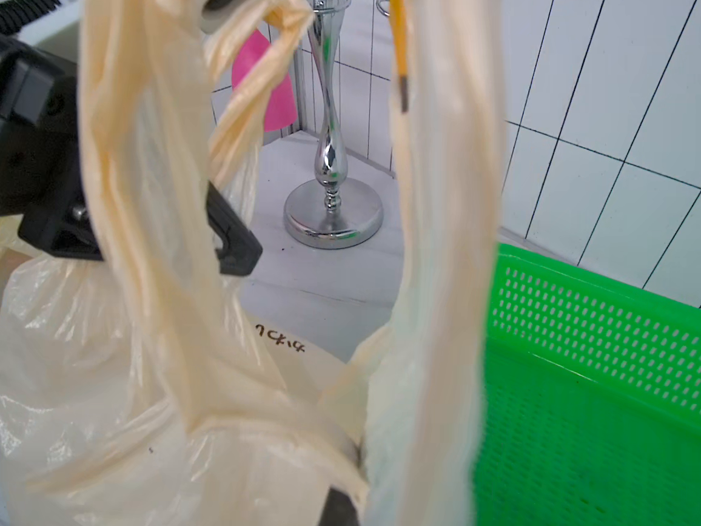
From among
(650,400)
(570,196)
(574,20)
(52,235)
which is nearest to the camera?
(52,235)

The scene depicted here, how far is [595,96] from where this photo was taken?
0.45 metres

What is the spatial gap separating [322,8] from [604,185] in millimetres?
377

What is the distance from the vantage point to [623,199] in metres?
0.47

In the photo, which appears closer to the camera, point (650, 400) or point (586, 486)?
point (586, 486)

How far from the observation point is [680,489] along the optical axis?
0.34 metres

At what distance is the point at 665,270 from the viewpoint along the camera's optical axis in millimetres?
468

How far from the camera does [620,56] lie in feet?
1.35

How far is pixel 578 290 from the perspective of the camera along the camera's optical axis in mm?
382

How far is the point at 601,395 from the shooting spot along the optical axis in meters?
0.40

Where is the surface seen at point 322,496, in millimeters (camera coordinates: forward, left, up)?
(105, 7, -55)

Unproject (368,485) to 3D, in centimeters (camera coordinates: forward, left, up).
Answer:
(8.2, -0.4, -4.1)

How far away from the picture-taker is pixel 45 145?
141 millimetres

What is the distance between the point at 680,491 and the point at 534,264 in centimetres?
20.6

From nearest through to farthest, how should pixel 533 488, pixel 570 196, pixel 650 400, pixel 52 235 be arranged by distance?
pixel 52 235, pixel 533 488, pixel 650 400, pixel 570 196

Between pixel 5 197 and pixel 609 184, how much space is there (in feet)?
1.78

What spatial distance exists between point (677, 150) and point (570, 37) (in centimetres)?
15.9

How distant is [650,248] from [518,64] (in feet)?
0.85

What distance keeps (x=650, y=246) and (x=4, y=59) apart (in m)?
0.57

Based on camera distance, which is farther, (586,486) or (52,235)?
(586,486)

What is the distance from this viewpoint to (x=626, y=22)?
398 mm

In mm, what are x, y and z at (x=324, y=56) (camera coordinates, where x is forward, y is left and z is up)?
(453, 30, 220)

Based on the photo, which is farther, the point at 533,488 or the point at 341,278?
the point at 341,278
